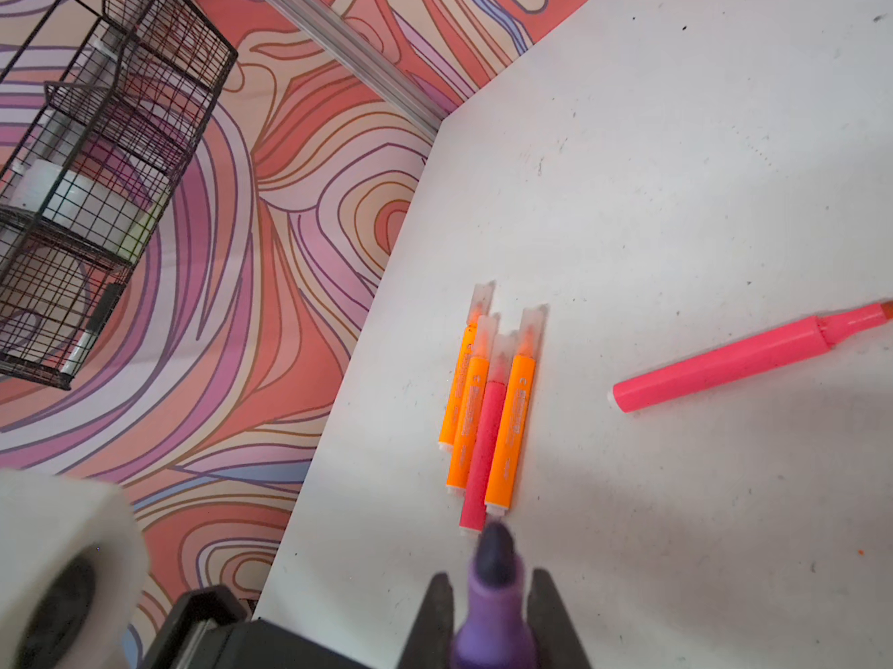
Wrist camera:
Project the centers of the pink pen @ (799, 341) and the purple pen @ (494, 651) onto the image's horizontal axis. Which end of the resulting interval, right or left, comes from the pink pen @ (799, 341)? right
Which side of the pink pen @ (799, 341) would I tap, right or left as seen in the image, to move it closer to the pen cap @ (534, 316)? right
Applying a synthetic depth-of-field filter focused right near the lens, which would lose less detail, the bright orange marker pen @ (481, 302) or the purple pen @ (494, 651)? the purple pen
